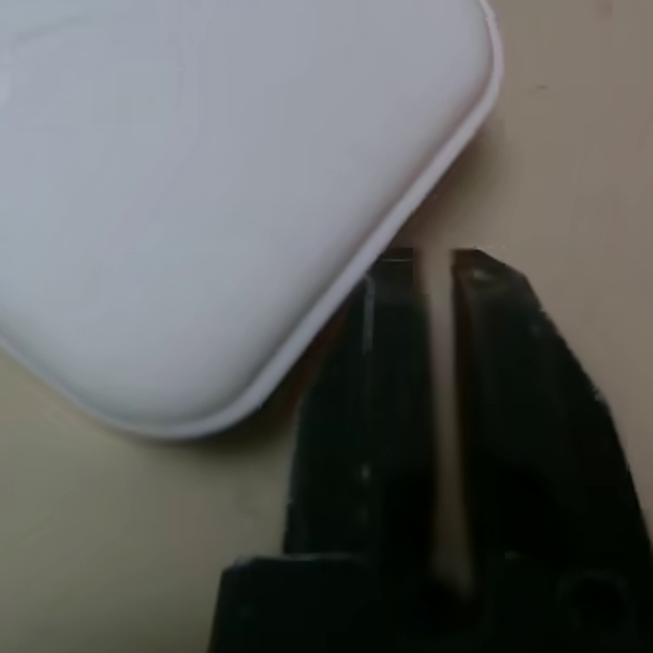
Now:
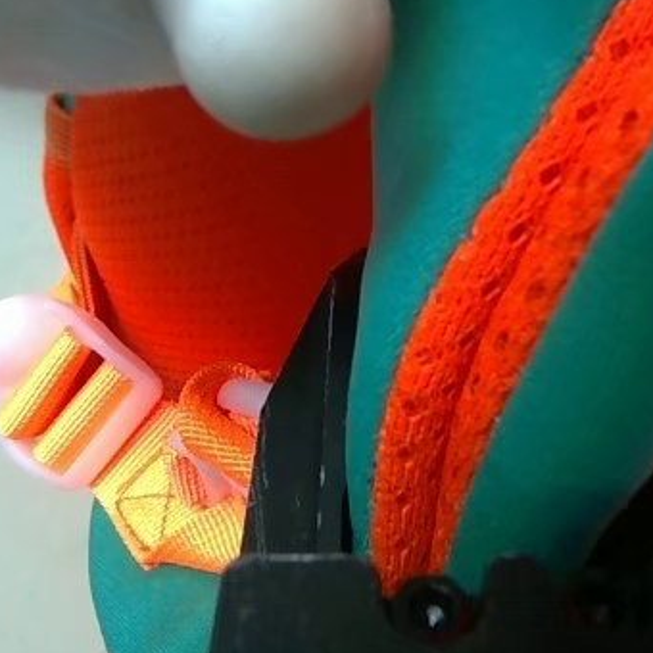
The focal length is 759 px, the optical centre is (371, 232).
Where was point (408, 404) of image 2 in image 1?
moved
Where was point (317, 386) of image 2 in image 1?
on the gripper
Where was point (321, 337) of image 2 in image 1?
on the gripper
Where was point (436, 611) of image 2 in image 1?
moved
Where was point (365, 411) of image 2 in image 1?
moved
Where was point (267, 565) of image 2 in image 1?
on the gripper
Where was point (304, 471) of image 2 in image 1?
on the gripper
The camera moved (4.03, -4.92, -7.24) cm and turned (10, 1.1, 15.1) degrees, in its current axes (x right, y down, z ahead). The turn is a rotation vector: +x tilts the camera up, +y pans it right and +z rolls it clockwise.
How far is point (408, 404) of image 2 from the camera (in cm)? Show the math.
Match in image 1: it moved, so can't triangulate
Depth ≈ 7.1 cm
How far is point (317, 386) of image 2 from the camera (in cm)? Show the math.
Match in image 1: it moves with the camera, so can't triangulate
Depth ≈ 8.9 cm
